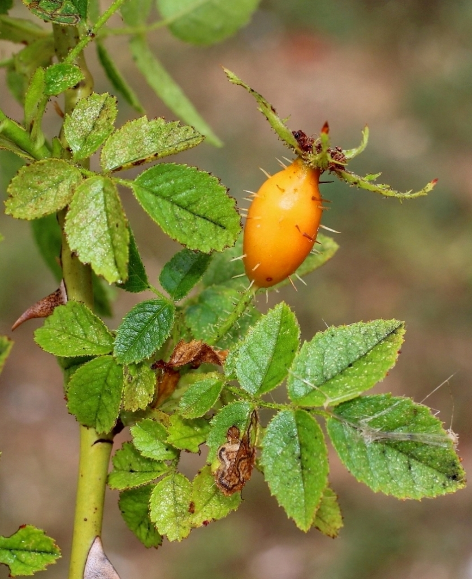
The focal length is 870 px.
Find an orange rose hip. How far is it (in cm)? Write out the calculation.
Location: (282, 224)
Endpoints: (259, 286), (304, 164)
Size in the image = sqrt((304 - 259)^2 + (286 - 164)^2) = 130 px
Actual size: about 1.8 cm
Distance from the camera = focal length * actual size / size in the image = 870 * 1.8 / 130 = 12.0 cm
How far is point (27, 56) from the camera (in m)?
0.138
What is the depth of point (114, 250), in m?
0.108
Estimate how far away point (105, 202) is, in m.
0.110
